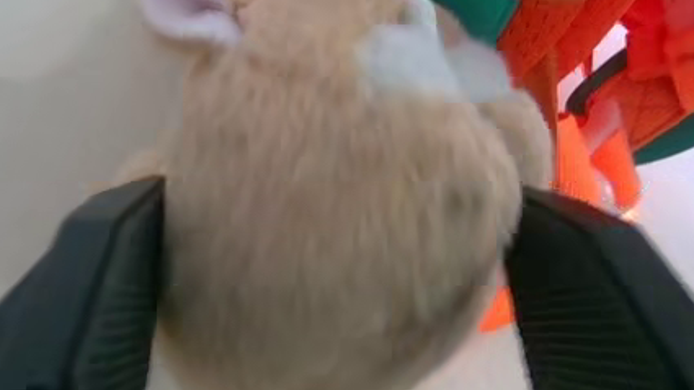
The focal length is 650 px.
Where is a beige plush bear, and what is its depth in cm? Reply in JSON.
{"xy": [337, 237], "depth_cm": 8.1}
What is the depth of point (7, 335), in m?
0.064
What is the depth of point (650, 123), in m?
0.235
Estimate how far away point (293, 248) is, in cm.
8.2
